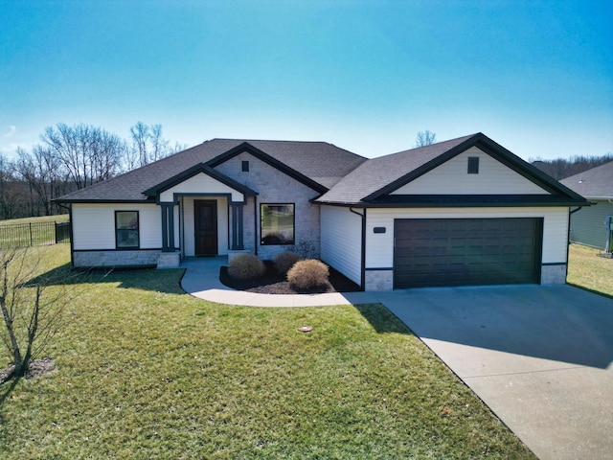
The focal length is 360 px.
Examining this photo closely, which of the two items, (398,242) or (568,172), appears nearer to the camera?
(398,242)

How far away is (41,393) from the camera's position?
5.46 meters

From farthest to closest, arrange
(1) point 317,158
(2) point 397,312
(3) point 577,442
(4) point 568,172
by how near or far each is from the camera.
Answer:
(4) point 568,172 → (1) point 317,158 → (2) point 397,312 → (3) point 577,442

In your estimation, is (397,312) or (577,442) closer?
(577,442)

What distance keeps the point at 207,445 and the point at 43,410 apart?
2.59m

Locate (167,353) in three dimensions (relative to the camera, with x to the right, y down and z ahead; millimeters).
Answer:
(-2578, 2277, 6656)

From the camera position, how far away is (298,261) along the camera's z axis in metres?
13.2

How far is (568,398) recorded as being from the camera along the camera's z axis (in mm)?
5320

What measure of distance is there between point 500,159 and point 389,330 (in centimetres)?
740

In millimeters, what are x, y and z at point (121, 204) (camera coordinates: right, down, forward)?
(-7609, -1042, 14773)

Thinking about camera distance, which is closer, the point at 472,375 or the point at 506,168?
the point at 472,375

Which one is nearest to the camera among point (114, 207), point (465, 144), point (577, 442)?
point (577, 442)

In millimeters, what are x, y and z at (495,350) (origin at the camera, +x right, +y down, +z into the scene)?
(3629, 2306, 6902)

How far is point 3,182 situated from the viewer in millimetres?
40844

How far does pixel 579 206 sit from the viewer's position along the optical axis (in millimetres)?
11836

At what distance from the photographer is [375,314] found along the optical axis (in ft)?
28.7

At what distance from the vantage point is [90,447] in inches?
171

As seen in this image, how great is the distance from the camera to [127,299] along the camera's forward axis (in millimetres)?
9930

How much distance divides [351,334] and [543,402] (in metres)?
3.37

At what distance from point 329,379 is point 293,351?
3.67 ft

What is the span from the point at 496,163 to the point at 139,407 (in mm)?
11737

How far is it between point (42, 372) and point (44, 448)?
7.06 feet

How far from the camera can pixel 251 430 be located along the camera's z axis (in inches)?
182
